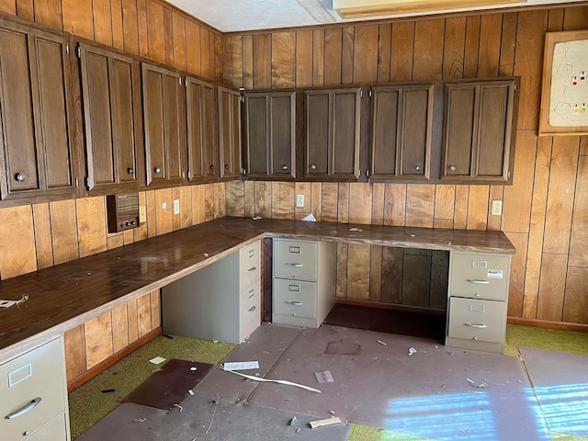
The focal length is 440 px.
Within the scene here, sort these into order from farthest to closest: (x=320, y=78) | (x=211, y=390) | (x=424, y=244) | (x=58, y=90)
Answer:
(x=320, y=78)
(x=424, y=244)
(x=211, y=390)
(x=58, y=90)

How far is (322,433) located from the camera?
2367mm

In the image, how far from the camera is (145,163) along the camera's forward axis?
277 cm

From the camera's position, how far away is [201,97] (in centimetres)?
336

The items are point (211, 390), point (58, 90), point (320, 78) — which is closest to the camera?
point (58, 90)

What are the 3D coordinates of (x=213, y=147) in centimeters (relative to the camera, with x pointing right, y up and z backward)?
(-65, 59, -358)

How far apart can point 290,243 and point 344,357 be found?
989mm

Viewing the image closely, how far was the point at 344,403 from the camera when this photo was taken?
8.67ft

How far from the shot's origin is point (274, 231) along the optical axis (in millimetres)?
3723

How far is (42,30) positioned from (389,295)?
3.33 metres

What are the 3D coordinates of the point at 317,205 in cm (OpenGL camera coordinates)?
(22, 14, -423)

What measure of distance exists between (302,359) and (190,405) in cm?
89

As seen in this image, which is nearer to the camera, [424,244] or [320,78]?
[424,244]

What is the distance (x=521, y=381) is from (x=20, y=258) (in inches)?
122

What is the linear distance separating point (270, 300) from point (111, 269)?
1.58m

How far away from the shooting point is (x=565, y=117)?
11.3ft

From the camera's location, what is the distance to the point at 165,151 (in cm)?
296

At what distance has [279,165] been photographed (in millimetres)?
3951

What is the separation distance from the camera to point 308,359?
125 inches

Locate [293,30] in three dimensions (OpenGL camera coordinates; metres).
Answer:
(0.00, 1.72, -4.03)

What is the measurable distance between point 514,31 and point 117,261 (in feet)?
11.2

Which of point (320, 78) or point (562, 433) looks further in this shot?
point (320, 78)
